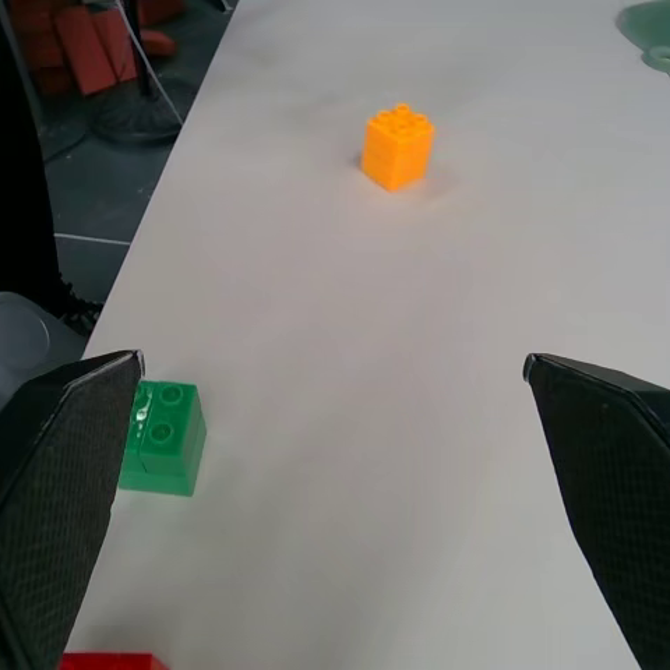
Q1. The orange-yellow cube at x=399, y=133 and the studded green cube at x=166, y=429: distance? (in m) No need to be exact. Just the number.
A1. 0.24

